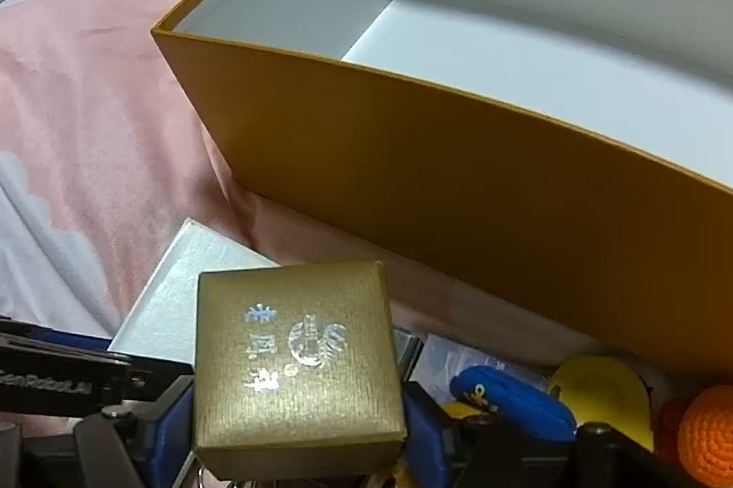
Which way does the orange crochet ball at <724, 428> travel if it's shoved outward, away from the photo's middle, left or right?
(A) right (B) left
A
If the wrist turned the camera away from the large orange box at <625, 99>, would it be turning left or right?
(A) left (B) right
A
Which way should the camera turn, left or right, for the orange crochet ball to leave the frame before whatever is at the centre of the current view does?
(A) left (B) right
A
